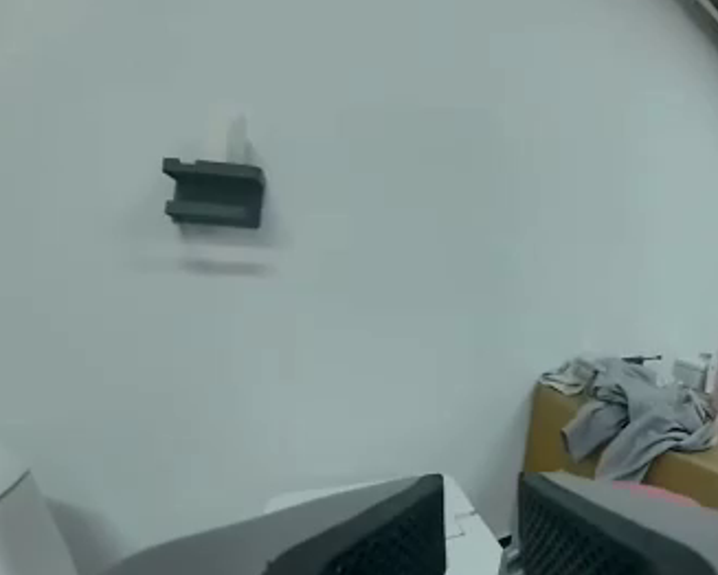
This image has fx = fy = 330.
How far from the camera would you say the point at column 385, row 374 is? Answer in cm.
72.6
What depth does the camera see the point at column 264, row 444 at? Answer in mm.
689
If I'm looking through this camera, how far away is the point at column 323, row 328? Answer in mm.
697
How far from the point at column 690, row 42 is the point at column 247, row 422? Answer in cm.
225.2
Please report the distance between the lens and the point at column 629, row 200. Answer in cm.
82.3
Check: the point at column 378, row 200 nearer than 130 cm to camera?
Yes
